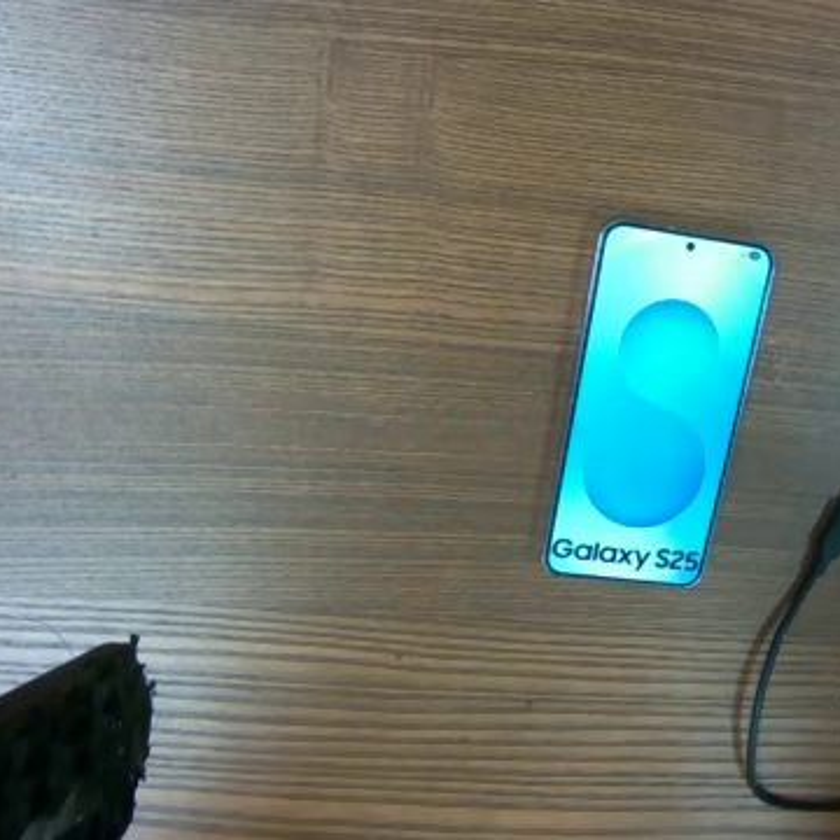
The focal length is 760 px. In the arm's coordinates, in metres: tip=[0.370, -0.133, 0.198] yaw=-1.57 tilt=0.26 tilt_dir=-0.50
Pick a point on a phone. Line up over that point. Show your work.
Phone: pixel (682, 283)
Where the gripper would land: (445, 384)
Offset right in the image: about 0.090 m
Offset up in the image: about 0.041 m
Image right, in the arm's axes = (cos(yaw), sin(yaw)) = (cos(-1.57), sin(-1.57)) = (0.001, -1.000)
Image up, in the arm's axes = (-sin(yaw), cos(yaw)) = (1.000, 0.001)
Move = offset right * image right + offset up * image up = 0.090 * (0.001, -1.000) + 0.041 * (1.000, 0.001) = (0.041, -0.090) m
Target = tip + move = (0.370, -0.133) + (0.041, -0.090) = (0.411, -0.223) m
Length of the move = sqrt(0.041^2 + (-0.090)^2) = 0.099 m
Lined up before moving (within 0.02 m)? 0.099 >= 0.02, so no
